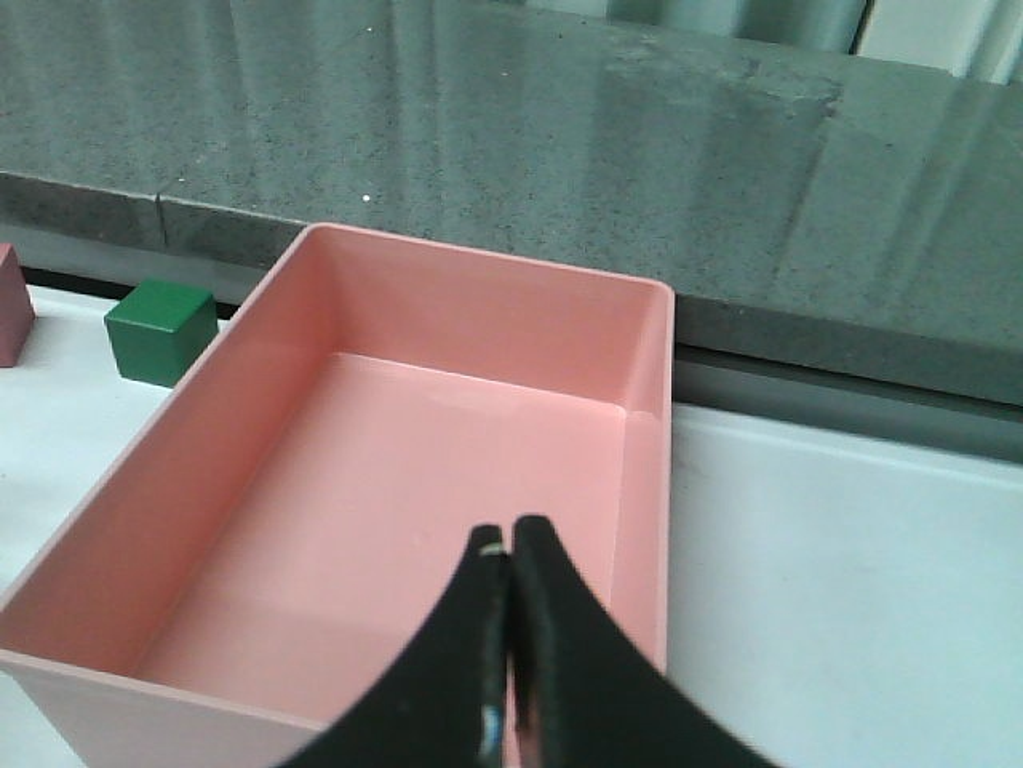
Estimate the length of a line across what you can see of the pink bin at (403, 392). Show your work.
Real size ~ 24.5 cm
Edges: (92, 493), (667, 505)
Size in pixels = sqrt((667 - 92)**2 + (505 - 493)**2) = 575 px
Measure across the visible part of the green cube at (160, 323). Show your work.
Real size ~ 6.7 cm
Edges: (150, 381), (168, 282)
Size in pixels = sqrt((168 - 150)**2 + (381 - 282)**2) = 101 px
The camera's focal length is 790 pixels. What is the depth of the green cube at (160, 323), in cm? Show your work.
Distance = focal length * real size / size in pixels = 790 * 6.7 / 101 = 52.4 cm
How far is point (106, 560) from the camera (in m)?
0.334
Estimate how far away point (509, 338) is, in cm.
53.4
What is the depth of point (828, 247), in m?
0.578
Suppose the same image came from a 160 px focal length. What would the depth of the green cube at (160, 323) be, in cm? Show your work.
Distance = focal length * real size / size in pixels = 160 * 6.7 / 101 = 10.6 cm
